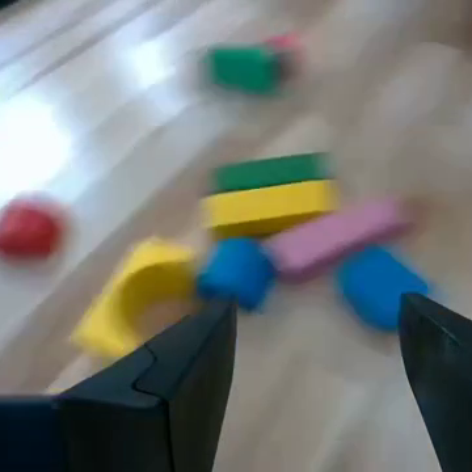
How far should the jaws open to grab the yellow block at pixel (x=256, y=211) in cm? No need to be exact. Approximately 3 cm
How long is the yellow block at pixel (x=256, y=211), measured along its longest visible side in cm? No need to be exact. Approximately 8 cm
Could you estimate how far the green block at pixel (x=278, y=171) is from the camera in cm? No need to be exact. Approximately 27 cm
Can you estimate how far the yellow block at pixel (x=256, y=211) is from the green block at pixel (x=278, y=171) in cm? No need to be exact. Approximately 4 cm
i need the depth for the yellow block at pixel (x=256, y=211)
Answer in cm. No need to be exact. Approximately 25 cm
